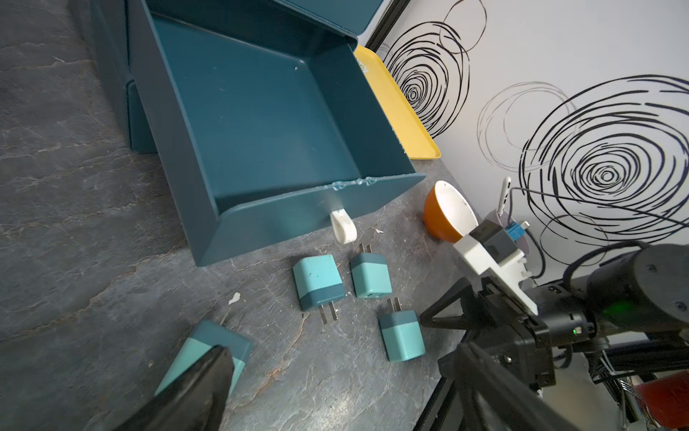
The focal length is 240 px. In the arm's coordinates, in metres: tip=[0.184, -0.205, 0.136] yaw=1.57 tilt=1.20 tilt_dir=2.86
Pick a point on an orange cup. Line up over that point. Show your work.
Orange cup: at (446, 220)
Where the gripper would land: (241, 381)
Gap right in the picture ≈ 0.262 m
Gap up in the picture ≈ 0.215 m
Picture right, in the arm's axes = (cos(yaw), sin(yaw)) = (cos(1.57), sin(1.57)) = (0.001, 1.000)
Picture up, in the arm's axes = (-sin(yaw), cos(yaw)) = (-1.000, 0.001)
Move = gap right × picture right + gap up × picture up = 0.262 × (0.001, 1.000) + 0.215 × (-1.000, 0.001) = (-0.215, 0.262) m
Target = tip + move = (0.184, -0.205) + (-0.215, 0.262) = (-0.031, 0.057) m
Length of the move = √((-0.215)² + 0.262²) = 0.339 m
Already lined up (within 0.02 m)? 0.339 ≥ 0.02, so no
